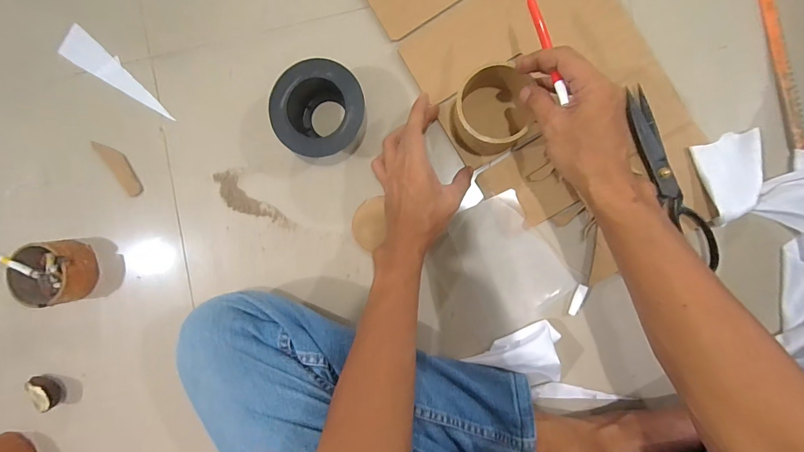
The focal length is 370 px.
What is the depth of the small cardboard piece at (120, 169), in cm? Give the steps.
Edges: (94, 141), (136, 197)
True size ≈ 9.3 cm
Apparent size = √((136 - 94)² + (197 - 141)²) = 70 px
Depth = focal length × true size / apparent size = 370 × 9.3 / 70 = 49.2 cm
